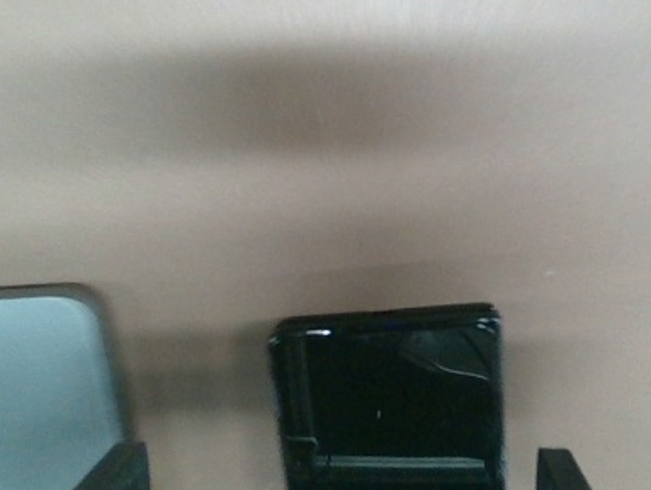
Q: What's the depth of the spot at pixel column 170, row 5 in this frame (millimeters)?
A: About 183 mm from the camera.
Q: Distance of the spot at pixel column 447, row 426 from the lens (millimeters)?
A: Depth: 206 mm.
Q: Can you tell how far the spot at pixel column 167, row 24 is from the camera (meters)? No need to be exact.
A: The depth is 0.18 m.
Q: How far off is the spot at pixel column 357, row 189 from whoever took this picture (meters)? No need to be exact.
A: I'd estimate 0.19 m.
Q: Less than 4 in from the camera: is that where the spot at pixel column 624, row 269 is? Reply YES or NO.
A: NO
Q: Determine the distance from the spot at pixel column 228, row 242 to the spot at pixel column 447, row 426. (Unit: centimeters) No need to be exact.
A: That's roughly 9 cm.
